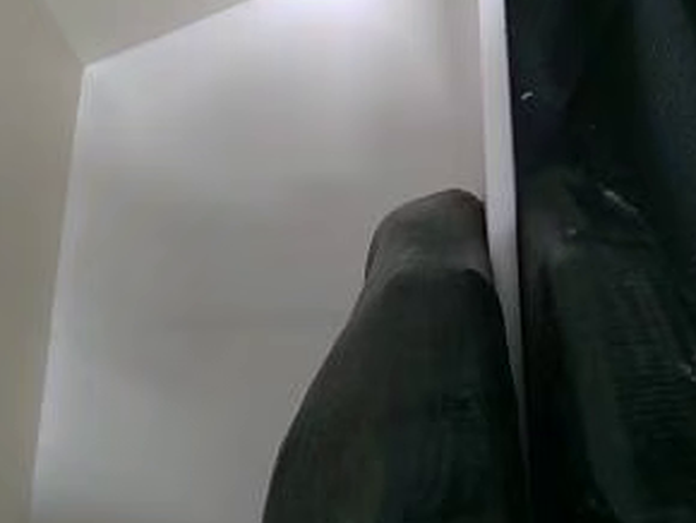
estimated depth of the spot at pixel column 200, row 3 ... 6.1 inches
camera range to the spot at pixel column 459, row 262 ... 2.8 inches
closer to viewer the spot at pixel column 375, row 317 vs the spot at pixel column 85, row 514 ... the spot at pixel column 375, row 317
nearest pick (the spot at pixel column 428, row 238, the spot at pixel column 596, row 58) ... the spot at pixel column 428, row 238
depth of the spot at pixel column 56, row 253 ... 5.7 inches
